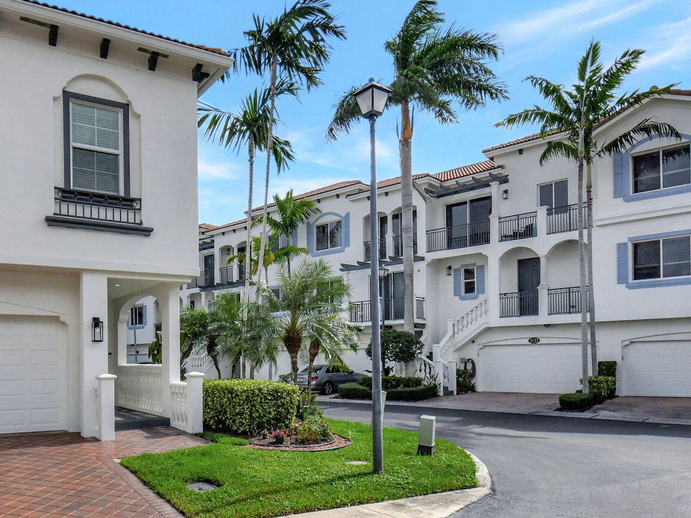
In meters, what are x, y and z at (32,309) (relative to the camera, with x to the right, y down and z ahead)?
(-5.82, 0.96, 11.95)

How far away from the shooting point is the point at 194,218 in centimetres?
1347

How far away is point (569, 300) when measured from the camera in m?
27.2

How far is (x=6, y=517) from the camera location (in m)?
7.00

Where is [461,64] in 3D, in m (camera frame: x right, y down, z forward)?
(4.05, -6.98, 24.86)

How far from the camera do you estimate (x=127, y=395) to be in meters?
16.0

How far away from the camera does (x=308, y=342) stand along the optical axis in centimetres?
1858

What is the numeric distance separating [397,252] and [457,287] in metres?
3.64

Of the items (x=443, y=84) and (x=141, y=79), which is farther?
(x=443, y=84)

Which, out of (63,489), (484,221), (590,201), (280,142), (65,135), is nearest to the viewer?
(63,489)

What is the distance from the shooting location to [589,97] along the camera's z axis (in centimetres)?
2262

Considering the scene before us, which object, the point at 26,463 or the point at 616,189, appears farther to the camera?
the point at 616,189

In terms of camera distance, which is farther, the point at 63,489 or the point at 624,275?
the point at 624,275

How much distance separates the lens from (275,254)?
26179 millimetres

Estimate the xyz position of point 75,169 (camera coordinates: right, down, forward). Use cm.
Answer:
(-504, -167, 1203)

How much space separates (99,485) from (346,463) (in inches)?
150

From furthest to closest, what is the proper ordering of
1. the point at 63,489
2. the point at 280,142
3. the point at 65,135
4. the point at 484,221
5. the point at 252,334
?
the point at 484,221
the point at 280,142
the point at 252,334
the point at 65,135
the point at 63,489

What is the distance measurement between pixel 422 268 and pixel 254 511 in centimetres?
2422

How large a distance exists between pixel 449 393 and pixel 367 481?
1886 centimetres

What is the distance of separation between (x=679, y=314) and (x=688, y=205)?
3649 mm

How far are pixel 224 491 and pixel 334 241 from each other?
27.3 metres

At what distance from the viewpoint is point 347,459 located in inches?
436

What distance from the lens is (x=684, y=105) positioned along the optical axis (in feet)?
81.1
